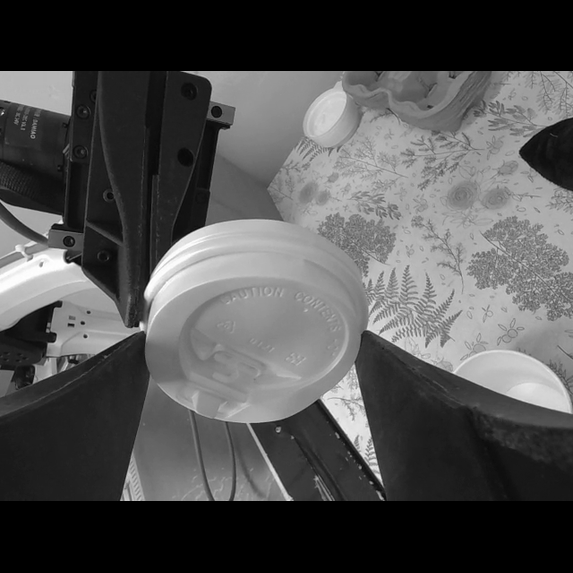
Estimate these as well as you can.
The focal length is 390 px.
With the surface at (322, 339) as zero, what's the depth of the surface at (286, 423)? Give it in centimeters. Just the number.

46.3

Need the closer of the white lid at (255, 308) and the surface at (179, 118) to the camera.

white lid at (255, 308)

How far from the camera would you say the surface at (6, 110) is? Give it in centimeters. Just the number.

22.3

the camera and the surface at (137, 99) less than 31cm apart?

yes

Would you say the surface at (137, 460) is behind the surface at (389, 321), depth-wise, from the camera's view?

yes

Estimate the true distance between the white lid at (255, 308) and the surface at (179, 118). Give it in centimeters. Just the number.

10.4

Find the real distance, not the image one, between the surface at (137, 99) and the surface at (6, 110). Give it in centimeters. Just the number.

12.5

